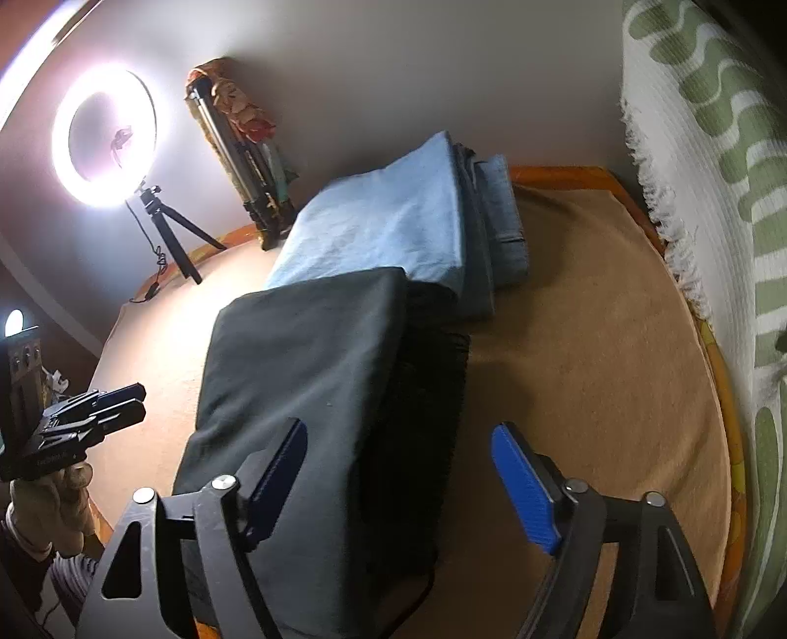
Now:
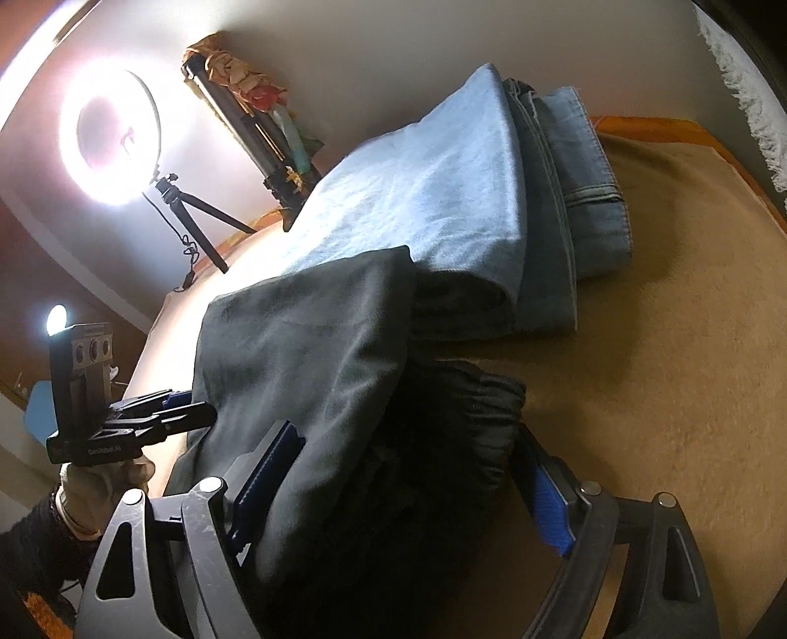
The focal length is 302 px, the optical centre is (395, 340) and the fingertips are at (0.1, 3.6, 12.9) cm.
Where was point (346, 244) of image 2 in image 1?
[337, 264]
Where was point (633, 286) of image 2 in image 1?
[528, 290]
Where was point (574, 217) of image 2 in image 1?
[493, 251]
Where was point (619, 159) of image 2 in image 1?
[530, 205]
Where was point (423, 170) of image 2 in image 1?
[393, 213]
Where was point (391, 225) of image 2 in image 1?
[375, 253]
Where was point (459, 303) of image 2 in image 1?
[428, 301]
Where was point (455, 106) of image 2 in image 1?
[416, 163]
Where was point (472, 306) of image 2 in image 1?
[436, 303]
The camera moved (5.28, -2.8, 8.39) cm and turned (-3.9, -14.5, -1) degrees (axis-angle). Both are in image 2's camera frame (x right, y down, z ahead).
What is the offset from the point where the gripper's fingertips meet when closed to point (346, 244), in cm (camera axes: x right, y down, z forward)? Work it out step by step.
In image 1: (337, 264)
Lens distortion: small
Corrected for the turn = (337, 264) rotated by (3.9, 14.5, 1) degrees = (415, 243)
Parallax in x = 415 - 346 = 69 px
Pixels from centre = 415 - 395 = 20 px
Depth = (focal length * move right - pixels from centre * move ahead) / parallax = (302 * 5.28 - 20 * 8.39) / 69 = (1594.56 - 167.8) / 69 = 1426.76 / 69 = 20.7 cm
Right of the camera: about -3.5 cm
Down from the camera: about -6.8 cm
Offset = (right, down, depth) - fingertips = (-3.5, -6.8, 20.7) - (0.1, 3.6, 12.9) = (-3.6, -10.4, 7.8) cm
Between the fingers? no
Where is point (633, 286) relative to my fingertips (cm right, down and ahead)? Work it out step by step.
In image 1: (528, 290)
Lens distortion: too large to triangulate
Depth: about 11.4 cm
Right of the camera: about 11.8 cm
Down from the camera: about -2.7 cm
Offset = (right, down, depth) - fingertips = (11.8, -2.7, 11.4) - (0.1, 3.6, 12.9) = (11.7, -6.3, -1.5) cm
Between the fingers? no
